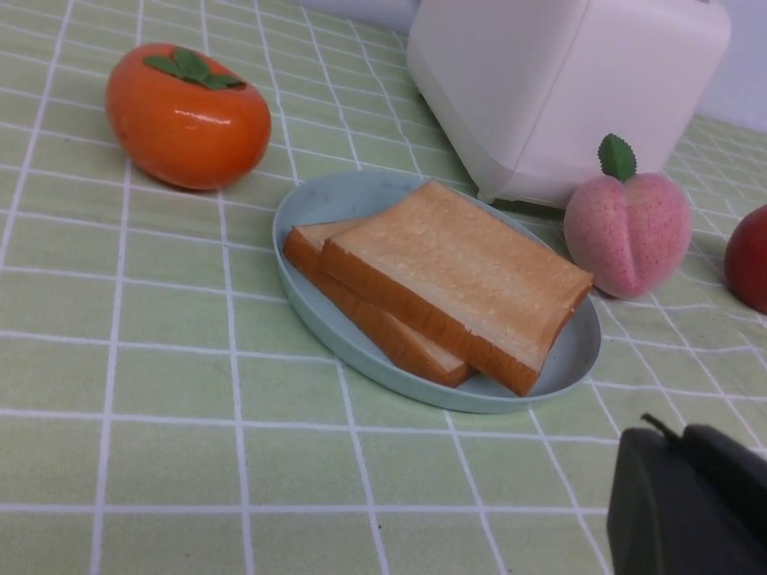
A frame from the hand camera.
Not the length, the width: how wide is the pink peach at [626, 218] (centimeters)? Tell me briefly. 7.5 centimetres, roughly.
